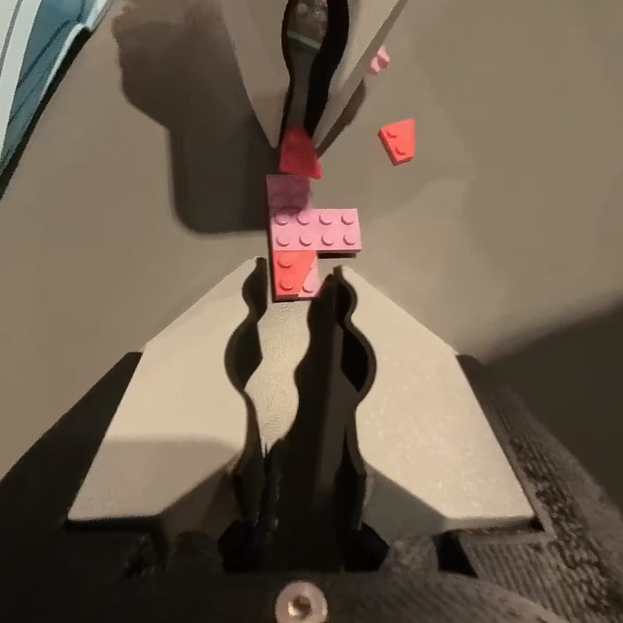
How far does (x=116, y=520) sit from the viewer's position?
6.2cm

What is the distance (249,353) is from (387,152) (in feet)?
0.37

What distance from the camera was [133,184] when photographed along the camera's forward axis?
15.5 cm

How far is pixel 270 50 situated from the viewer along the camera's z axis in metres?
0.12

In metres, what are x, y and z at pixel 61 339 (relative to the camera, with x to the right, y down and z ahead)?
(-0.080, 0.009, 0.136)

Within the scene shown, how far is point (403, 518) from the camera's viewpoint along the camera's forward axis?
6.8 centimetres

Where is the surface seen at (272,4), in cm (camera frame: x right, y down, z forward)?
(-1.1, -8.3, 11.7)

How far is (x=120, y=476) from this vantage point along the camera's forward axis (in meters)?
0.07

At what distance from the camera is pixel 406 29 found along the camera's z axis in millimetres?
196

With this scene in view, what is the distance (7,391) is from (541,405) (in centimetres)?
17.8

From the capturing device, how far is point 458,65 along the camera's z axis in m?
0.20

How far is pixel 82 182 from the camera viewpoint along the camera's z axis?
0.15 meters

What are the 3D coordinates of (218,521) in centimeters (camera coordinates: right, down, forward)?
(-1.5, 3.4, 6.9)

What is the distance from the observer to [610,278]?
17.7 centimetres
